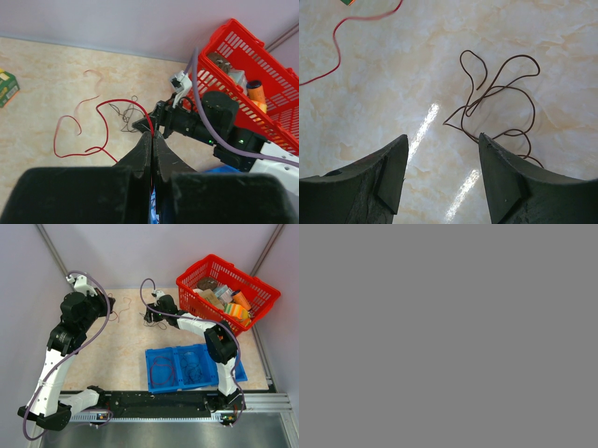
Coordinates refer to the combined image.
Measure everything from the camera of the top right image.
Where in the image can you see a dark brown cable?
[496,92]

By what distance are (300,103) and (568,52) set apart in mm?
470

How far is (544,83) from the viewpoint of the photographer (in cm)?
21.3

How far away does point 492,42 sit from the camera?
241mm

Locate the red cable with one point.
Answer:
(337, 47)

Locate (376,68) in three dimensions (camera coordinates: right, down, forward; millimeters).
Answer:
(-121, -76, 307)

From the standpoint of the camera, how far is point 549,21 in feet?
0.718

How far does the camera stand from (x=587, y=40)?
7.97 inches

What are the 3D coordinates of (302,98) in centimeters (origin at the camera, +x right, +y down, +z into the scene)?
(-29.7, -3.0, 36.7)

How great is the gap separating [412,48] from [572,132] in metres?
0.243

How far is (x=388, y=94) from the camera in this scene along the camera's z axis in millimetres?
292

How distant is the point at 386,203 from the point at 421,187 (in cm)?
17.0

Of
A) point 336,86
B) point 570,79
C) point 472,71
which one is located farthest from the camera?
point 336,86

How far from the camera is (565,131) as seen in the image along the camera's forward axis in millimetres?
200

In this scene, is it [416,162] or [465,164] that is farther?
[416,162]

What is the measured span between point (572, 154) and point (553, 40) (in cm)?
13.3

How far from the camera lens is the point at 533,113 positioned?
0.214m

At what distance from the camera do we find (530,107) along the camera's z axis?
0.707ft

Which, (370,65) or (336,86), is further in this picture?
(336,86)
